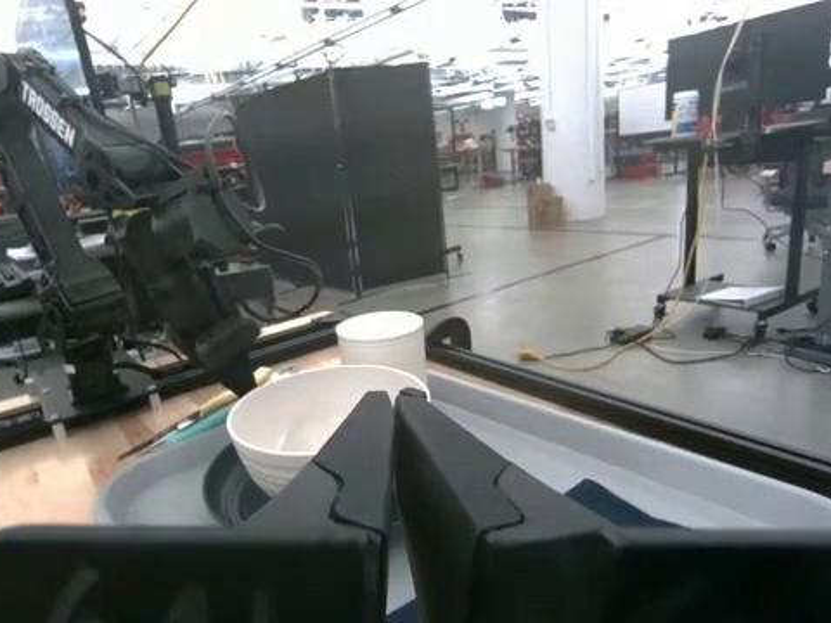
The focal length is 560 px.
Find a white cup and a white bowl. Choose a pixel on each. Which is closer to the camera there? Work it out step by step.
White cup: pixel (381, 340), depth ≈ 52.0 cm
White bowl: pixel (289, 414), depth ≈ 46.4 cm
Depths: 46.4 < 52.0
Answer: white bowl
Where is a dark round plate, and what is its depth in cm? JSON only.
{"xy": [236, 499], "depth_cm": 41.7}
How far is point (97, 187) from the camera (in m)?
0.50
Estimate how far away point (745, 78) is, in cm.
263.2
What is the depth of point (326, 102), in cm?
385.6
